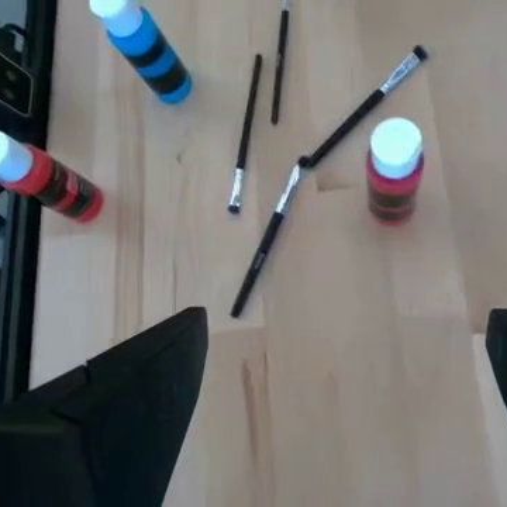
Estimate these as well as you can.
Suppose the picture is spun 180°: on which side of the blue bottle at (134, 34) does the small red paint bottle at (24, 168) land, left or right?

right

Reading the image line by line, starting at the top like a page of text, which of the blue bottle at (134, 34) or the small red paint bottle at (24, 168) comes earlier?

the blue bottle

Would tapping the small red paint bottle at (24, 168) from the right move it closer to the middle of the image?

no

